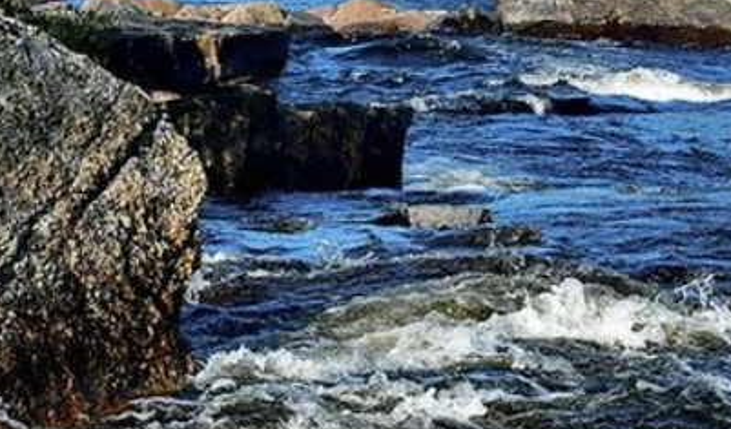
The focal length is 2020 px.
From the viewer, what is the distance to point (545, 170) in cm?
2514

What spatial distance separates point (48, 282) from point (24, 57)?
1.73 metres

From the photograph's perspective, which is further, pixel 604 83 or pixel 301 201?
pixel 604 83

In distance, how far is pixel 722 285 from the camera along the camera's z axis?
17.6 metres

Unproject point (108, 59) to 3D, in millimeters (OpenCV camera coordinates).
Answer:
(-3106, -1877, 24333)

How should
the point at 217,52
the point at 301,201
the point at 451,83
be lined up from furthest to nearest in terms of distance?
1. the point at 451,83
2. the point at 217,52
3. the point at 301,201

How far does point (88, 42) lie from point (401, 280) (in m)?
6.78

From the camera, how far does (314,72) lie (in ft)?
110

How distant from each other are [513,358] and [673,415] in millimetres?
1581

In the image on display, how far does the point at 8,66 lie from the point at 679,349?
5.47 m

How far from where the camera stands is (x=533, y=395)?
14045 millimetres

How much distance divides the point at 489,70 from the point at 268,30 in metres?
5.48

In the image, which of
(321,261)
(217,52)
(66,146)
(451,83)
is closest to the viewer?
(66,146)

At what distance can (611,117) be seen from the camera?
97.7 ft

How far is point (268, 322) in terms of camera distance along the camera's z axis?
52.6 ft

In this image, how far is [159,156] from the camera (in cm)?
1389

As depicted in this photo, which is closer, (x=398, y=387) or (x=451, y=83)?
(x=398, y=387)

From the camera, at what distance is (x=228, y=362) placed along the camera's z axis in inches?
567

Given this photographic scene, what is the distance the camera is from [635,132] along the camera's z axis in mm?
28486

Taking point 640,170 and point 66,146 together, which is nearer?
point 66,146

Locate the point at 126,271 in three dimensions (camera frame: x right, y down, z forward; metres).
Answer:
(-1.60, 0.38, 13.49)

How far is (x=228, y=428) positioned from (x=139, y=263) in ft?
4.40

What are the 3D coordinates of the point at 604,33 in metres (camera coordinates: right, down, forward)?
(4.63, -3.52, 39.88)
